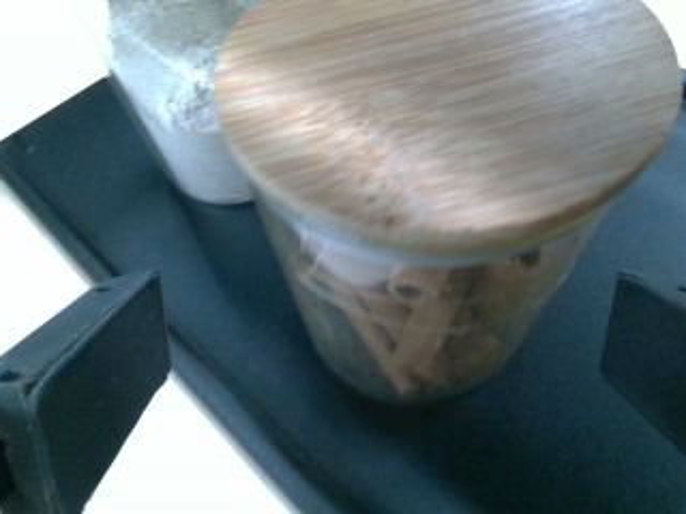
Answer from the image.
Camera distance of point (391, 384)? (Unit: centimetres)
11.3 centimeters
Please tell me the depth of point (251, 110) as seen from the camera. (Unit: centimetres)
6.7 centimeters
In this picture, how far from the camera is the wooden lid at pixel (446, 118)? (Unit: centimetres)
6.3 centimeters
What's the straight distance from point (652, 22) over to the wooden lid at pixel (446, 118)? (Unit: centimetres)
3.7 centimeters
Does point (652, 22) sit beyond the 2.9 centimeters mark from the camera? Write 1 for yes and 0 for no.
1
